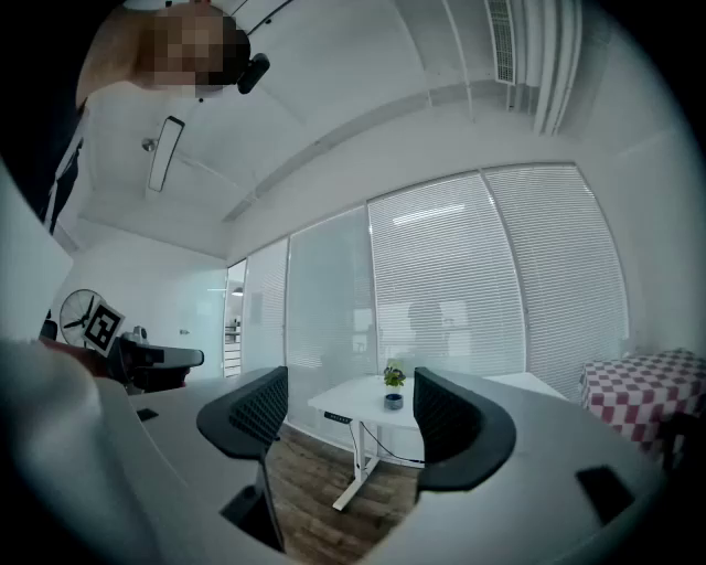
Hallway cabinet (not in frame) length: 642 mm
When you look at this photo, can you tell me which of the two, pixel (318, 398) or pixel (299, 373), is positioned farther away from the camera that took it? Pixel (299, 373) sits farther back.
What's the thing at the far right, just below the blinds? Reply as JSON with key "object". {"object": "something covered with a red and white checkered cloth"}
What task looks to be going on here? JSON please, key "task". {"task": "unclear, the gripper is open and not holding anything"}
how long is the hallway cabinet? 642 mm
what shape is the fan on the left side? round
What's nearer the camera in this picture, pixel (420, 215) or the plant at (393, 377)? The plant at (393, 377) is the nearer one.
